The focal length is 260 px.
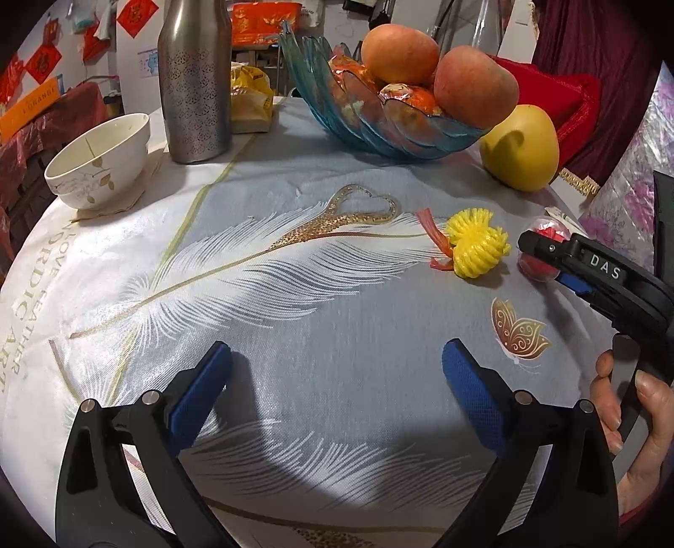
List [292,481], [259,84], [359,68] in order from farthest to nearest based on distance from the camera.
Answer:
[259,84] > [359,68] > [292,481]

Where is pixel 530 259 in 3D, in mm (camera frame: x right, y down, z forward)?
(162, -8, 175)

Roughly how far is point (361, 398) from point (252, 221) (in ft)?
0.427

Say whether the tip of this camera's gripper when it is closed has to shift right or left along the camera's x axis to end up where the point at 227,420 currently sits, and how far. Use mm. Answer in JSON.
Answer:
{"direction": "left", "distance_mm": 49}

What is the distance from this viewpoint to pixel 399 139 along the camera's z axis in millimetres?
226

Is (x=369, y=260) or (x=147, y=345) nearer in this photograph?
(x=147, y=345)

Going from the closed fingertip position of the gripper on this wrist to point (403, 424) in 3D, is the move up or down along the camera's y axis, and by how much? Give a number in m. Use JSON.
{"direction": "down", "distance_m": 0.039}

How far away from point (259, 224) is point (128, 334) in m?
0.110

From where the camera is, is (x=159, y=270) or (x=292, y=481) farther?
(x=159, y=270)

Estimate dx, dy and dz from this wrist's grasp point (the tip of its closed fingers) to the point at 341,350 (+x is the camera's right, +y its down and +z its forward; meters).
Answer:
(0.002, 0.005, -0.006)

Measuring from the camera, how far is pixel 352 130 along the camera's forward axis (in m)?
0.232

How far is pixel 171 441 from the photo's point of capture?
5.2cm

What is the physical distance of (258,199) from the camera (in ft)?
0.603

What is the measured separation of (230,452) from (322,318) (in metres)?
0.082

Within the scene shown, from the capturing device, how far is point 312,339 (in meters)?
0.125

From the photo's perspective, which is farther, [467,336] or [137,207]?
[137,207]

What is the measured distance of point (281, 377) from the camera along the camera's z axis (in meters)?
0.111

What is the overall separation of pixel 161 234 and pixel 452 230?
0.206 m

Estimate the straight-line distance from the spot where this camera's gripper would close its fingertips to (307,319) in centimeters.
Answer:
1.8

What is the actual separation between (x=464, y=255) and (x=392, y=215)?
0.065 meters

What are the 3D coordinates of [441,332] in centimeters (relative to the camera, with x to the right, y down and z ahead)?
(6.0, 3.6, 13.9)

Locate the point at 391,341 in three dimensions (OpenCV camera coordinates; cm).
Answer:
(2.8, 3.8, 13.2)

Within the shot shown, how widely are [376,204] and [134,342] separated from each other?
0.193 meters

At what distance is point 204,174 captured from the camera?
0.650 ft

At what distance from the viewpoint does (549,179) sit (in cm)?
25.9

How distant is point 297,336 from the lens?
0.410 ft

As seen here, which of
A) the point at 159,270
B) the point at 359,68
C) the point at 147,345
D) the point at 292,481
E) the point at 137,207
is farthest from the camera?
the point at 359,68
